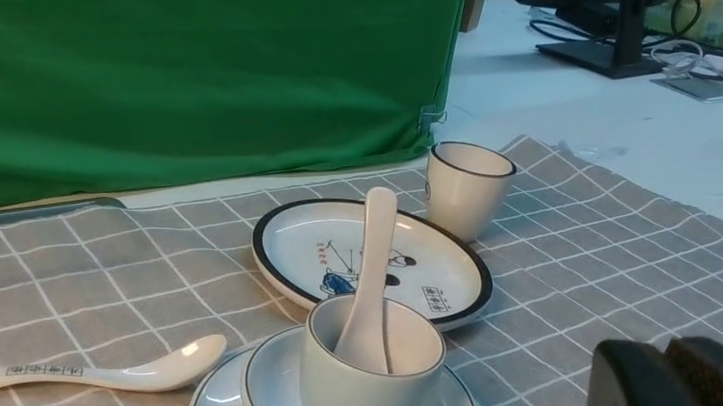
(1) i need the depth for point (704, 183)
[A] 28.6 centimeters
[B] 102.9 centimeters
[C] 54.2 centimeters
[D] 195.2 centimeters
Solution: B
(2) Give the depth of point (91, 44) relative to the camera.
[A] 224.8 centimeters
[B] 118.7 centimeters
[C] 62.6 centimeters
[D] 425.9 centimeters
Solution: C
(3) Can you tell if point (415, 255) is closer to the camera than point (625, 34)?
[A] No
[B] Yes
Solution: B
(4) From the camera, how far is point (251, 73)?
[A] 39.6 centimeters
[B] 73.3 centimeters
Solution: B
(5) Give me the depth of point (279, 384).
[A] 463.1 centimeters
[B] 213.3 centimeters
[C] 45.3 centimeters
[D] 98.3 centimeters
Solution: C
